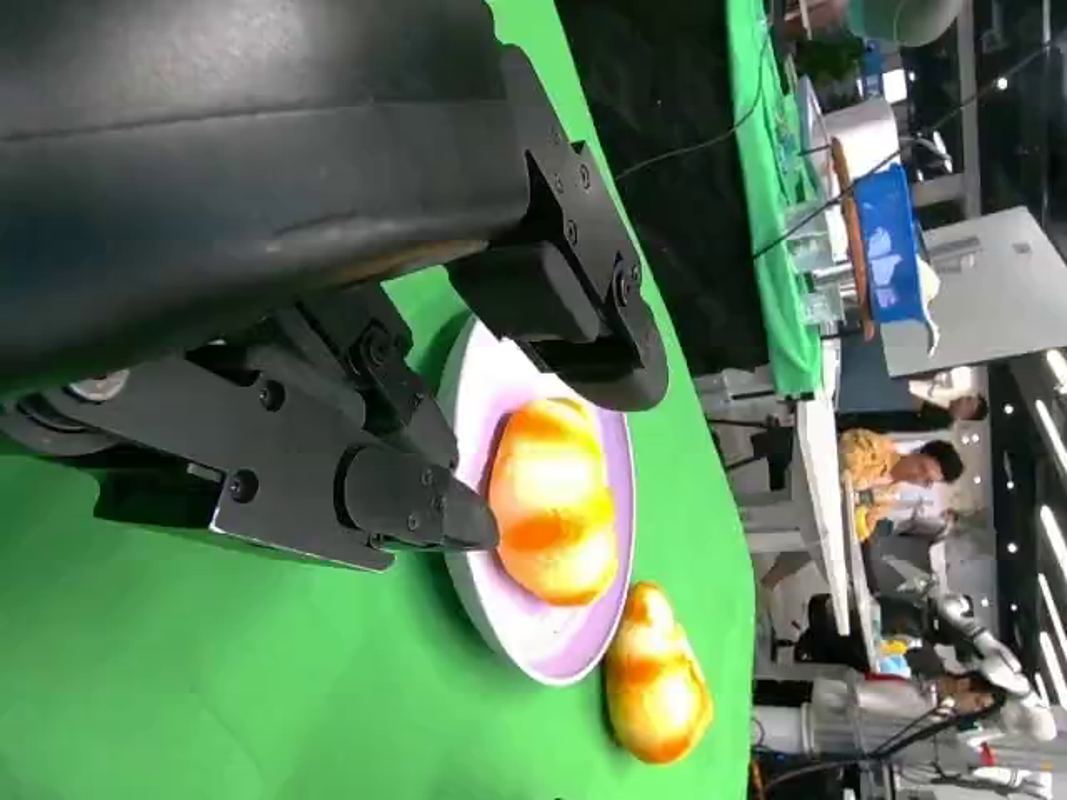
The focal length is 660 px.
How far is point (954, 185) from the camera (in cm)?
506.5
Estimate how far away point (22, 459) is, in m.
0.141
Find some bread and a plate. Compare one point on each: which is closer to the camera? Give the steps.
Bread: pixel (551, 495), depth: about 28.5 cm
Plate: pixel (554, 642), depth: about 31.7 cm
Compare the depths: 28.5 < 31.7
Closer: bread
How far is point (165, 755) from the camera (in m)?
0.158
